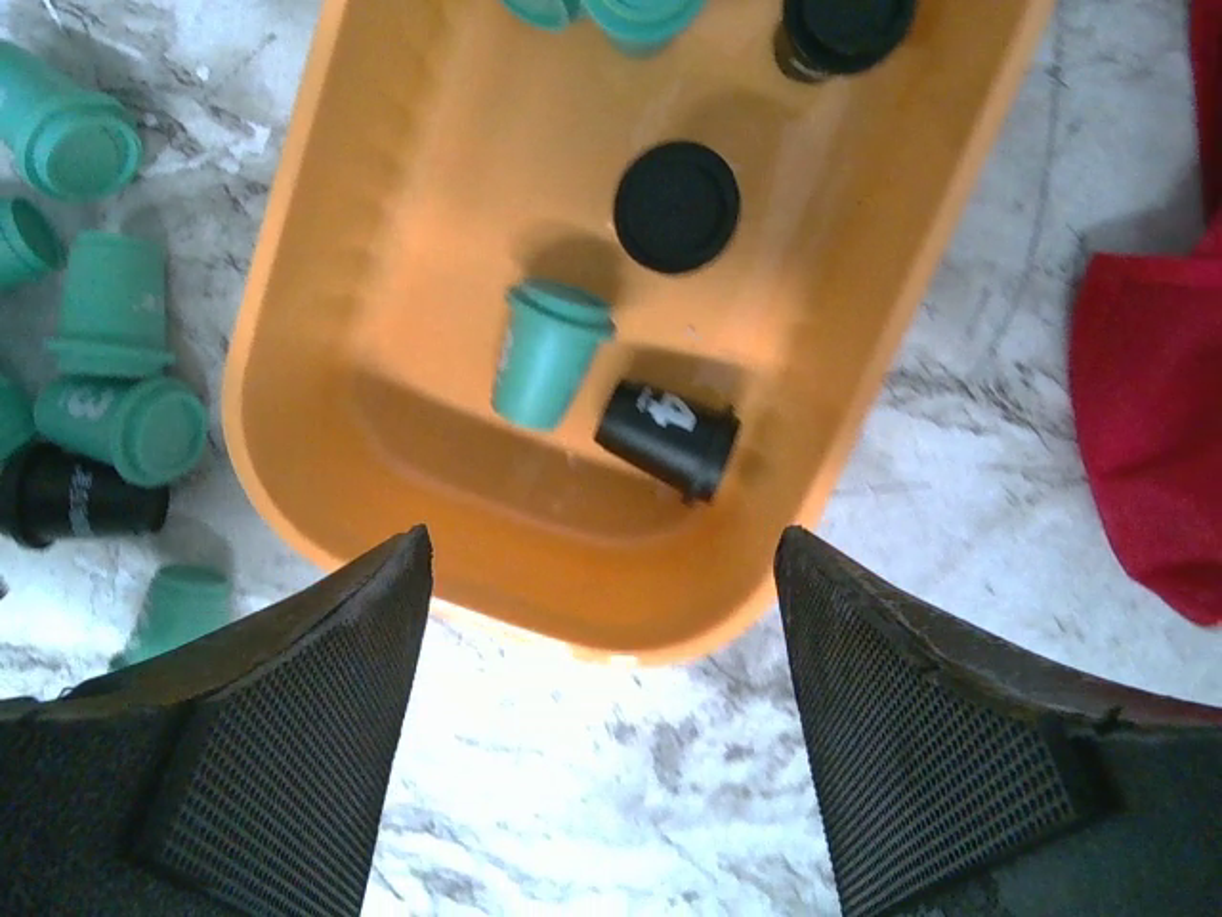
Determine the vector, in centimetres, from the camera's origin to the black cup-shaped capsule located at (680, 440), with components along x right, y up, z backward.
(2.1, 0.7, -23.8)
